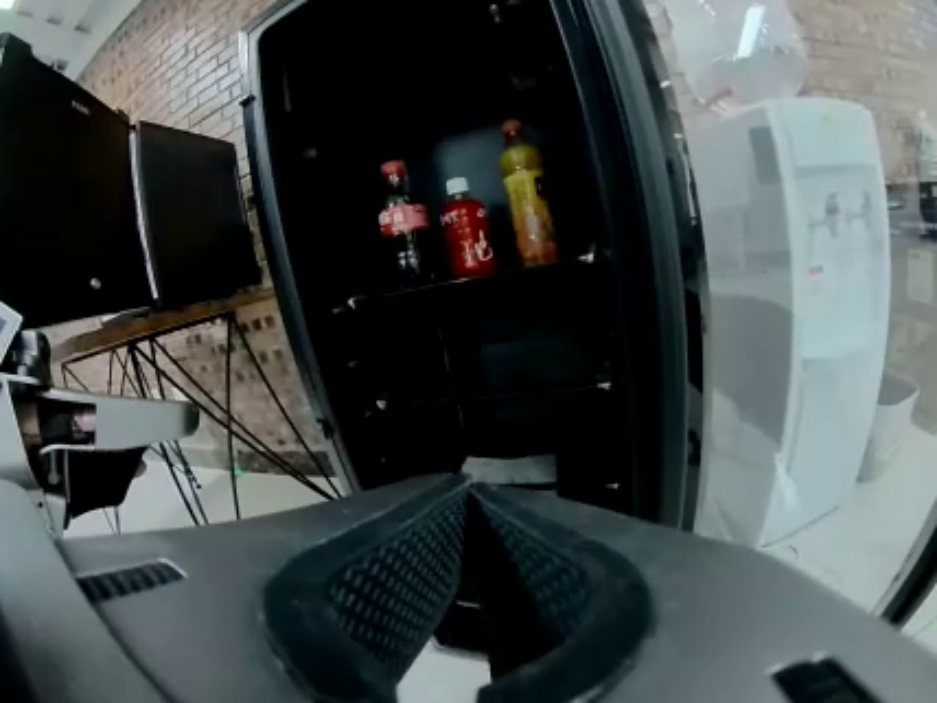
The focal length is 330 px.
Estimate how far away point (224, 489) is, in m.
1.134
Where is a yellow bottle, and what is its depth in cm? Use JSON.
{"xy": [522, 171], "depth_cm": 45.2}
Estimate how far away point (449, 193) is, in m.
0.453
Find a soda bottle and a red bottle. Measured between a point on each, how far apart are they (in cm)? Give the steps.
Soda bottle: at (401, 217), depth ≈ 38.0 cm
Red bottle: at (465, 213), depth ≈ 44.5 cm
Gap in the image plane ≈ 7.6 cm
Depth gap = 44.5 − 38.0 = 6.5 cm
Distance = √(gap in the image plane² + depth gap²) = √(7.6² + 6.5²) = 10.0 cm
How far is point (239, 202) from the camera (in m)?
0.849
